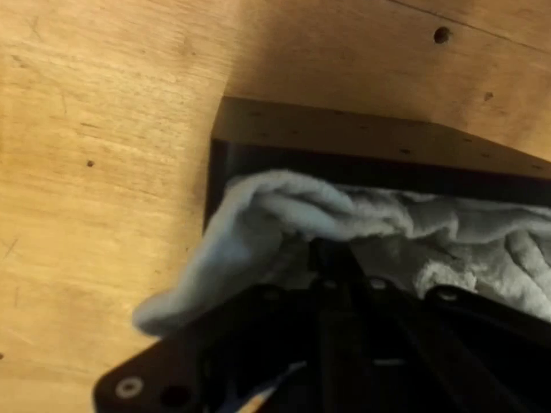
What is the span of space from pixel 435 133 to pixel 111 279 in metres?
0.228

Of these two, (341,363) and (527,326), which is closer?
(341,363)

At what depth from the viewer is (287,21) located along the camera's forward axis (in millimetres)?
242

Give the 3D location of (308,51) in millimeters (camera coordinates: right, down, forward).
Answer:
(19, -91, 249)

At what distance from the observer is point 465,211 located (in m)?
0.162

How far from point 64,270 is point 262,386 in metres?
0.221

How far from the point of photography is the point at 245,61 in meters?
0.248

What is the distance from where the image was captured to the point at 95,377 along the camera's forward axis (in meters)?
0.320

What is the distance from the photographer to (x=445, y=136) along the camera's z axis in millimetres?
223

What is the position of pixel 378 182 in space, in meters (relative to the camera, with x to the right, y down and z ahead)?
(0.035, -0.008, 0.144)

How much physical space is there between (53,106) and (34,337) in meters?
0.173

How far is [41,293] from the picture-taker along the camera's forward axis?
29.0 centimetres

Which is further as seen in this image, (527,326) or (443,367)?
(527,326)

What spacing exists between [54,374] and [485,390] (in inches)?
13.00

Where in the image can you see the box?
(389, 137)

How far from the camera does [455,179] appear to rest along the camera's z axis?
0.145 meters

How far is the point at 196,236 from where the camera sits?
28.4cm

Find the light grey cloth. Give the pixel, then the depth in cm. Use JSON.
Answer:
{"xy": [487, 220], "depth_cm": 15.9}

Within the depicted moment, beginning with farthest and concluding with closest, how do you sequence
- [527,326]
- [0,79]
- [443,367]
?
1. [0,79]
2. [527,326]
3. [443,367]
